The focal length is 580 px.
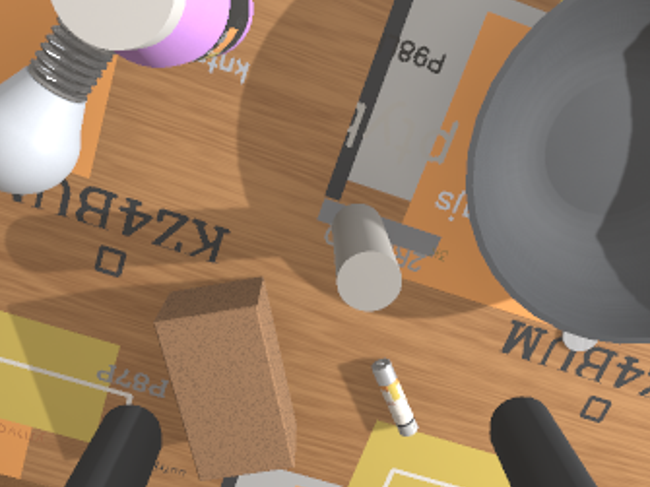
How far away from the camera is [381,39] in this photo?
256mm

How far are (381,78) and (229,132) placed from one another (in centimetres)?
7.4

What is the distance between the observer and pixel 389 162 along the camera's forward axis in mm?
275

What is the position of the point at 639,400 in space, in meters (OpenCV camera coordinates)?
(0.171, 0.085, 0.324)

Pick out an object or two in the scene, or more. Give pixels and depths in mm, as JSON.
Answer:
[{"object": "cylinder", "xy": [363, 259], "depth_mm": 222}, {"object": "battery", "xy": [394, 396], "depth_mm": 308}, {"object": "bulb", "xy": [33, 117], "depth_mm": 226}, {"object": "box", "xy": [227, 379], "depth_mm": 275}]

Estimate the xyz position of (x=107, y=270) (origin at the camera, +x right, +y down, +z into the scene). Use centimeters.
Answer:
(-10.9, 1.3, 29.2)

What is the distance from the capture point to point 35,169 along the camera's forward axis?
0.763ft

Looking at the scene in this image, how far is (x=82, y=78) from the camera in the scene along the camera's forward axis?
23.2cm

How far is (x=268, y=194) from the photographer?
28.0cm

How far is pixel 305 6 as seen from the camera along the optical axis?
0.251 m

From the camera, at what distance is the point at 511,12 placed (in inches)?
9.98

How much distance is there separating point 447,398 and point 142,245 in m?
0.180

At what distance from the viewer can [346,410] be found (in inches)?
12.70
